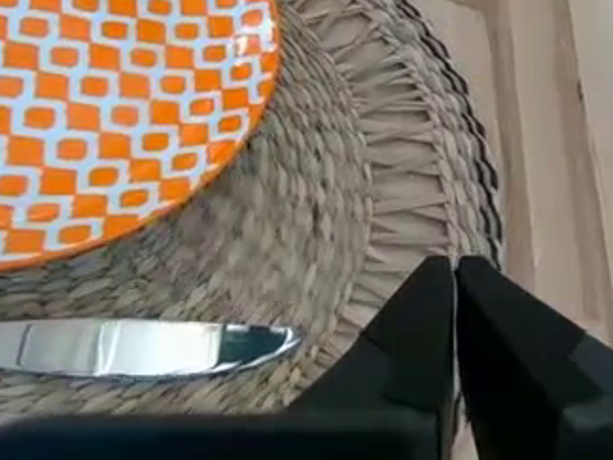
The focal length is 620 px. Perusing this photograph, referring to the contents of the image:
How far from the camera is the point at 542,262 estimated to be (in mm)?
282

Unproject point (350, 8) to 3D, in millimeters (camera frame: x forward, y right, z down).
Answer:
(307, 23, -112)

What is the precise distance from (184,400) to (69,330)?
0.045m

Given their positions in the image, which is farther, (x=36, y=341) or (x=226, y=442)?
(x=36, y=341)

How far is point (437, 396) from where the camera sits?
0.062 meters

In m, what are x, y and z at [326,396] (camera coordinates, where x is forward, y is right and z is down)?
(0.062, 0.002, 0.016)

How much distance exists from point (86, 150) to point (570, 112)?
246 mm

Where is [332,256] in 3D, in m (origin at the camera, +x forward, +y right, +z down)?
(0.254, 0.011, 0.010)

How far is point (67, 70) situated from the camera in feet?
0.798

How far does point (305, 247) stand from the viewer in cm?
25.3

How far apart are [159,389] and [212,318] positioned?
0.096ft

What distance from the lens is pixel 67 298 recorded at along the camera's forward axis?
225 millimetres

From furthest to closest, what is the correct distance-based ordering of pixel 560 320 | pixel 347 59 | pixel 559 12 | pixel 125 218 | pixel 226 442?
pixel 559 12 > pixel 347 59 > pixel 125 218 > pixel 560 320 > pixel 226 442

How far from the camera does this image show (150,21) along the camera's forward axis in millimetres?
259

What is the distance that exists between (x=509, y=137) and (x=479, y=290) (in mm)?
239

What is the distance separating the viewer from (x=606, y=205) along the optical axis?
0.305 m

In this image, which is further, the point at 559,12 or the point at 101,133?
the point at 559,12

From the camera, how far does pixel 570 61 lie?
1.118 feet

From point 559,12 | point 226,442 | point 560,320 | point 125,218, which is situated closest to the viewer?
point 226,442

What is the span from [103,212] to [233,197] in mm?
53

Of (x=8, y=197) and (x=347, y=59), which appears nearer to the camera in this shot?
(x=8, y=197)

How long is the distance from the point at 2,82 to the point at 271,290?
0.403ft

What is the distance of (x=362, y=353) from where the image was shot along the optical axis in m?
0.071
